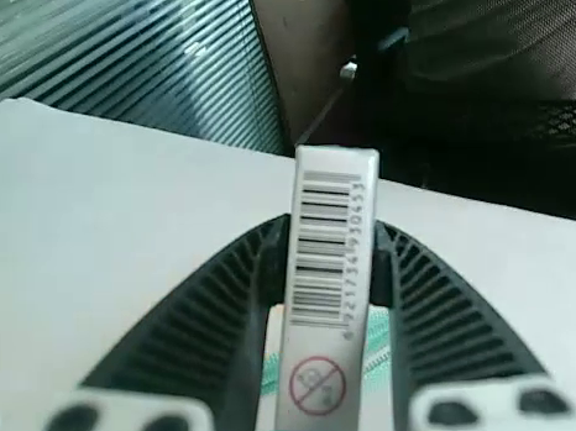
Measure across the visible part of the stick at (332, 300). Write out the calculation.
Physical size: about 1.8 cm
Edges: (285, 296), (368, 303)
Apparent size = sqrt((368 - 285)^2 + (303 - 296)^2) = 83 px
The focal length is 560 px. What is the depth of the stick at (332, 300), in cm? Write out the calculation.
Depth = focal length * physical size / apparent size = 560 * 1.8 / 83 = 12.1 cm
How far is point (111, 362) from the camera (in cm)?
8.3
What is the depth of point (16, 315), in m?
0.480
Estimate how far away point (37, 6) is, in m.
0.911
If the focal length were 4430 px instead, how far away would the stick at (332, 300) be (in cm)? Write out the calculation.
Depth = focal length * physical size / apparent size = 4430 * 1.8 / 83 = 96.1 cm
